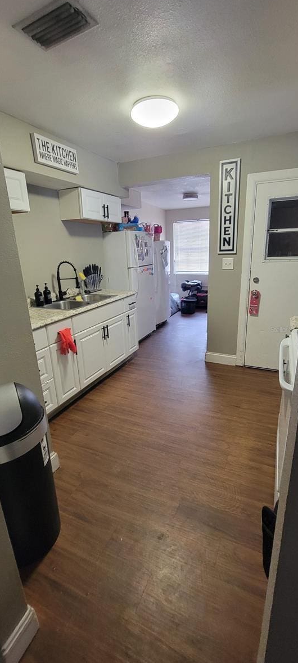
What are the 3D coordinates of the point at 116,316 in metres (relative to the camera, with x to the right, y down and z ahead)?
(-0.36, -0.16, 3.03)

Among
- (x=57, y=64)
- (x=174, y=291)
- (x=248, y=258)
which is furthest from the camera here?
(x=174, y=291)

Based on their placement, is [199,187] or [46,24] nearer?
[46,24]

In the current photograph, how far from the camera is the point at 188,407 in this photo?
2.48 meters

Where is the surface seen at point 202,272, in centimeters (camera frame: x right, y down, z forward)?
(134, -149, 685)

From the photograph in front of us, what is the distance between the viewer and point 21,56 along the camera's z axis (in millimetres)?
1445

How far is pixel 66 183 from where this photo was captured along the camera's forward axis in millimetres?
2640

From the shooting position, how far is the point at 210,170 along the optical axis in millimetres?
2896

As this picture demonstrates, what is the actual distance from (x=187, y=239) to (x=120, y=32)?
5740mm

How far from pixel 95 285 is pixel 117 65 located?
2.28 m

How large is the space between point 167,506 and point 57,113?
2.82m

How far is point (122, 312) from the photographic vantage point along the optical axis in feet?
10.3

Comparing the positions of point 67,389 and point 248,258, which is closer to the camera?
point 67,389

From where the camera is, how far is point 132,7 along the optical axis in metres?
1.19

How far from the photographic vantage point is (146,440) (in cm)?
207

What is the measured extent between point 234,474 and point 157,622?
0.87 m

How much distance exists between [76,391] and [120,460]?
86cm

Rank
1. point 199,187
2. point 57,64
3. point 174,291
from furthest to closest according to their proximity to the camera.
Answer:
point 174,291, point 199,187, point 57,64

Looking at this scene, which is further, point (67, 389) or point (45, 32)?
point (67, 389)

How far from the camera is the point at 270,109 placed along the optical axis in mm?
2094

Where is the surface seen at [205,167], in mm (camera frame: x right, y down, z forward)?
(607, -1764, 2907)

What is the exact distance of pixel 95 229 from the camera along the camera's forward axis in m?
3.58

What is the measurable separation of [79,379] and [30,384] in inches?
46.9
